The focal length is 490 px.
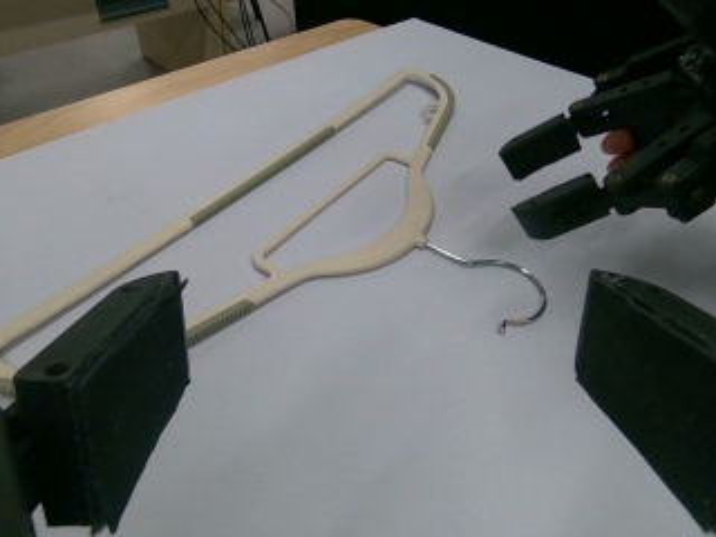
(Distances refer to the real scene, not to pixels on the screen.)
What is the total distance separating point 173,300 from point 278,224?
0.221 meters

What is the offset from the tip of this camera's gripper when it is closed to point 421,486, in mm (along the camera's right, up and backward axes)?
(22, -80, -82)

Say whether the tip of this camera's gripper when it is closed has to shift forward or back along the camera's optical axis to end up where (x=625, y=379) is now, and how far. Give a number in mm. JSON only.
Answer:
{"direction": "back", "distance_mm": 28}

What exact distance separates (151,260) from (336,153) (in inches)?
6.42

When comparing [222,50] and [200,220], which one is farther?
[222,50]

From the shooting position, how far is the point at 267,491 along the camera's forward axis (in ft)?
0.621

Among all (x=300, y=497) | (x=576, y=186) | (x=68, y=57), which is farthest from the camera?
(x=68, y=57)

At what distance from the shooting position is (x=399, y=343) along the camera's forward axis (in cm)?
24.6

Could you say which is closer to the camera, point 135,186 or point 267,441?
point 267,441

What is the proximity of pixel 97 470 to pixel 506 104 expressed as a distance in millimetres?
451

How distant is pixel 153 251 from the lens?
0.278 meters

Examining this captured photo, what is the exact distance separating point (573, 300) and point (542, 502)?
0.392 feet

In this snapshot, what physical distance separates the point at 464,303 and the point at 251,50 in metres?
0.433

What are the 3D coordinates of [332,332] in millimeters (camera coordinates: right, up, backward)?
(-13, -33, -248)

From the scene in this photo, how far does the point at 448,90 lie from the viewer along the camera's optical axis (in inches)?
17.15

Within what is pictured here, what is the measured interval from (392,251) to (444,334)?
2.48 inches

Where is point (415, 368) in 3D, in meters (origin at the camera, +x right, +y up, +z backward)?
(0.027, -0.048, -0.237)

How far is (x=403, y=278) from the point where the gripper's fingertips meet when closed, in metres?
0.168

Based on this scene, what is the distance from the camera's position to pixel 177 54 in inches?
68.21

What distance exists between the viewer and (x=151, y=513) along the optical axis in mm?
179

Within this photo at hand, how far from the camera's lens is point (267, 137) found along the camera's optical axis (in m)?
0.378

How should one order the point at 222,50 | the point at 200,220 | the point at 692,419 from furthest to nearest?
the point at 222,50 > the point at 200,220 > the point at 692,419

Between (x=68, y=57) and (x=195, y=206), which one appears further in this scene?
(x=68, y=57)

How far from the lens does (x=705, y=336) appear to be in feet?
0.239

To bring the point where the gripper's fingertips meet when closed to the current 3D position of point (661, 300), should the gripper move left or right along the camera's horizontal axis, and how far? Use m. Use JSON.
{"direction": "right", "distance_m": 0.047}

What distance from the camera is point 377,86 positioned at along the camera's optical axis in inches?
18.02

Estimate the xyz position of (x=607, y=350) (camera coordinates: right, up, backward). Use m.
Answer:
(0.045, -0.015, -0.091)
